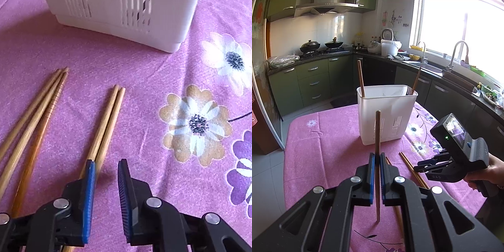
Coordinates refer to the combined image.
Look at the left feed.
The 3D distance between the surface at x=128, y=220 and the tabletop @ x=167, y=71 comes to 12.6 centimeters.
The 3D distance between the surface at x=81, y=113 and the surface at x=15, y=25 comes to 15.3 centimeters.
The 3D distance between the surface at x=220, y=40 and the surface at x=244, y=86 comes to 5.7 centimeters.
The 3D distance between the surface at x=240, y=218 and the surface at x=192, y=136 comes to 8.1 centimeters.
